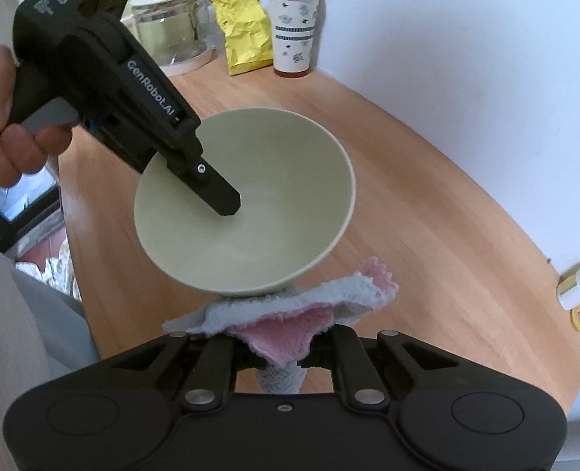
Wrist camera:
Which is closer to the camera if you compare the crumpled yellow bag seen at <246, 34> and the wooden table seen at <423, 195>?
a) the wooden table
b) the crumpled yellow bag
a) the wooden table
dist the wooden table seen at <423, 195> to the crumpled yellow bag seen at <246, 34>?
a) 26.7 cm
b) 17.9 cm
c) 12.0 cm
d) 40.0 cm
d) 40.0 cm
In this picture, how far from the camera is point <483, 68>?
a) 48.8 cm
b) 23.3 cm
b) 23.3 cm
